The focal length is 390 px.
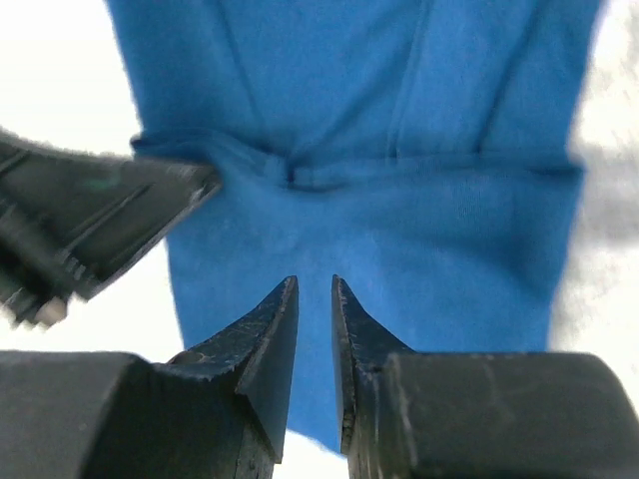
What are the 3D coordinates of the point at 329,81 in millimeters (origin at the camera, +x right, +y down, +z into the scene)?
(1, -68, 171)

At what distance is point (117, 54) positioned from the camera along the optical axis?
9.44 inches

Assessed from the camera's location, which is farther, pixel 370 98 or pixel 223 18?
pixel 223 18

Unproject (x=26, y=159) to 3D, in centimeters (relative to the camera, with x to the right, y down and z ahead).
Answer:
(-12.3, -3.2, 15.8)

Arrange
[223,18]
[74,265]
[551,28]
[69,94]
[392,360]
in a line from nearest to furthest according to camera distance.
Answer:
[392,360] → [551,28] → [74,265] → [223,18] → [69,94]

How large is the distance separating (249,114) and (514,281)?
0.485 ft

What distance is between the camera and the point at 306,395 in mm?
254

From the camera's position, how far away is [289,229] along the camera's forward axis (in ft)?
0.70

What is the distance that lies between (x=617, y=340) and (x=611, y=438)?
178 millimetres

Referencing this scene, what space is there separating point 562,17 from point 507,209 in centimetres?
7.0

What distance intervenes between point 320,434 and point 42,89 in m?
0.32

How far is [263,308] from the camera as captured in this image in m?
0.11

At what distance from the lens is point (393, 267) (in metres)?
0.19

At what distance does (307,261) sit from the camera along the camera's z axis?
21.9cm

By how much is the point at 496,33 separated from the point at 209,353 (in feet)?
0.45

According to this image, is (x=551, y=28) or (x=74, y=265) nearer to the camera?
(x=551, y=28)

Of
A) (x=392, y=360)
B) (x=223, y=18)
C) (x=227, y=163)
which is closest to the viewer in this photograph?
(x=392, y=360)

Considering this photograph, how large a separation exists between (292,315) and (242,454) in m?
0.06

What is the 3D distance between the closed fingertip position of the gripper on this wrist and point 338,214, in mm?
54

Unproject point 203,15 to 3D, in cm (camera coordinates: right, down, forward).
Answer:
(-6.1, -10.9, 19.1)

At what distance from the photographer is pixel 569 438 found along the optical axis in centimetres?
2.9

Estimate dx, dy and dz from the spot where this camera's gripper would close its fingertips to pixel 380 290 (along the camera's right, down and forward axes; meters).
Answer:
(0.032, 0.008, 0.047)

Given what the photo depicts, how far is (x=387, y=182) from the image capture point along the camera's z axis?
0.568 feet

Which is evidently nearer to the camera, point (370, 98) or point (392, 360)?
point (392, 360)

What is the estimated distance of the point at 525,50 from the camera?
0.14m

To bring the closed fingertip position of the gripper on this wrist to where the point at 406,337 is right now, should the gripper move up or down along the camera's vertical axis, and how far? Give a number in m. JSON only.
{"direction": "down", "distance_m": 0.032}

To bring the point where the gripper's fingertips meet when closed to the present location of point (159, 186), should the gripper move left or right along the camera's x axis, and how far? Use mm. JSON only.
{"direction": "left", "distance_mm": 77}
